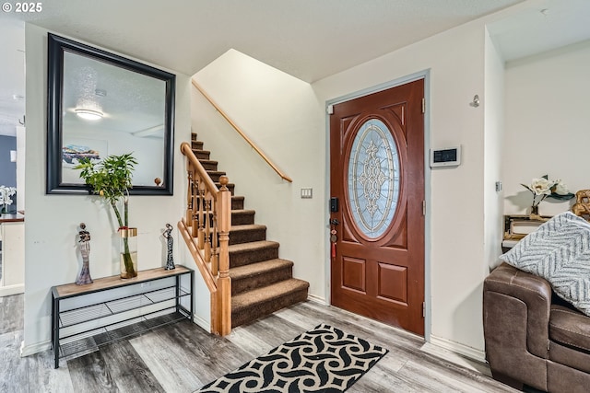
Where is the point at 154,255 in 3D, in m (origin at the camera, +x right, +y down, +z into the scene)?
(-1.34, 0.56, 2.71)

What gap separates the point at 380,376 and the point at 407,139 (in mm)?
1767

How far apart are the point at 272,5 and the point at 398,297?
2450 mm

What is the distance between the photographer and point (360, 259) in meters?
2.71

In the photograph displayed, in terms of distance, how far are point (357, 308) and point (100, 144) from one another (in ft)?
8.92

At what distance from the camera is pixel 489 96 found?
2.08 metres

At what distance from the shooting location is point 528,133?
8.05 ft

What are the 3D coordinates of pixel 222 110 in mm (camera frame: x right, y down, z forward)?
(-1081, -1281, 4242)

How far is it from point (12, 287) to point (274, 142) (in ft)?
11.4

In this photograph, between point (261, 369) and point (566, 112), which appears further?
point (566, 112)

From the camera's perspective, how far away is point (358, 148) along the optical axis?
8.91 ft

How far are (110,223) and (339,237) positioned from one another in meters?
2.10

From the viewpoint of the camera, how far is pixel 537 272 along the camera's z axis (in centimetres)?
177

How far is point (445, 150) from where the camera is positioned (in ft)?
7.07

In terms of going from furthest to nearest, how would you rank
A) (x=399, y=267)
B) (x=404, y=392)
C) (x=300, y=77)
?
(x=300, y=77)
(x=399, y=267)
(x=404, y=392)

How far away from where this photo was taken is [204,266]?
2.53 metres

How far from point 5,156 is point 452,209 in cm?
819

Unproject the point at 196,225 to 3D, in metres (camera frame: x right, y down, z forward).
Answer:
(-0.96, 0.29, 2.77)

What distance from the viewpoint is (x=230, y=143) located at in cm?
416

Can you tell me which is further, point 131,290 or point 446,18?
point 131,290

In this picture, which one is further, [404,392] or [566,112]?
[566,112]

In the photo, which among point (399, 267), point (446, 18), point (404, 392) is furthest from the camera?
point (399, 267)

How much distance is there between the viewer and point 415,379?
180 cm
